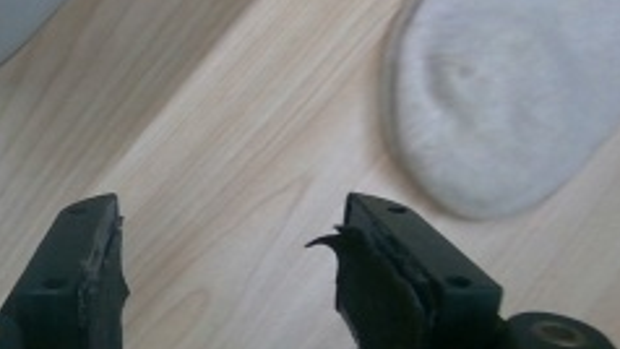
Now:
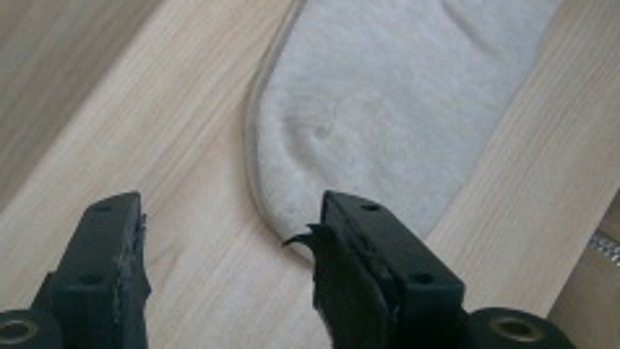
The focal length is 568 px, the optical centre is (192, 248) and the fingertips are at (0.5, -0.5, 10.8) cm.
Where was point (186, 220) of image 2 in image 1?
[317, 152]
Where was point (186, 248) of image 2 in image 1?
[315, 180]
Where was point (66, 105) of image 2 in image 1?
[211, 32]
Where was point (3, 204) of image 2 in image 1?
[145, 123]
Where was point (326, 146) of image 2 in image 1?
[468, 87]
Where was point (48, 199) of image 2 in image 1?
[187, 121]
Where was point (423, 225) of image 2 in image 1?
[559, 175]
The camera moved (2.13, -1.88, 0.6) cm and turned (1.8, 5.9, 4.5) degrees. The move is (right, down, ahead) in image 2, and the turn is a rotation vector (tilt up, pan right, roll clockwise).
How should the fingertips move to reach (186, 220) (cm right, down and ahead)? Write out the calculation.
Match in image 1: (317, 152)
Lens distortion: small
Corrected for the turn = (317, 152) rotated by (-1.8, -5.9, -4.5) degrees = (249, 165)
Parallax in x = 249 - 186 = 63 px
Pixels from centre = 249 - 192 = 57 px
Depth = (focal length × move right - pixels from centre × move ahead) / parallax = (568 × 2.13 - 57 × 0.6) / 63 = (1209.84 - 34.2) / 63 = 1175.64 / 63 = 18.7 cm
Right of the camera = (x - centre x) × depth / focal length = (186 - 192) × 18.7 / 568 = -0.2 cm
Down from the camera = (y - centre y) × depth / focal length = (220 - 248) × 18.7 / 568 = -0.9 cm
From the fingertips = (right, down, depth) - fingertips = (-0.2, -0.9, 18.7) - (0.5, -0.5, 10.8) = (-0.7, -0.4, 7.9) cm
Would the fingertips close on that exact spot? no
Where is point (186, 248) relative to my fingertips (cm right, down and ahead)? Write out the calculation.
Match in image 1: (315, 180)
Lens distortion: small
Corrected for the turn = (315, 180) rotated by (-1.8, -5.9, -4.5) degrees = (250, 192)
Parallax in x = 250 - 186 = 64 px
Pixels from centre = 250 - 192 = 58 px
Depth = (focal length × move right - pixels from centre × move ahead) / parallax = (568 × 2.13 - 58 × 0.6) / 64 = (1209.84 - 34.8) / 64 = 1175.04 / 64 = 18.4 cm
Right of the camera = (x - centre x) × depth / focal length = (186 - 192) × 18.4 / 568 = -0.2 cm
Down from the camera = (y - centre y) × depth / focal length = (248 - 248) × 18.4 / 568 = 0.0 cm
From the fingertips = (right, down, depth) - fingertips = (-0.2, 0.0, 18.4) - (0.5, -0.5, 10.8) = (-0.7, 0.5, 7.6) cm
Would the fingertips close on that exact spot? no
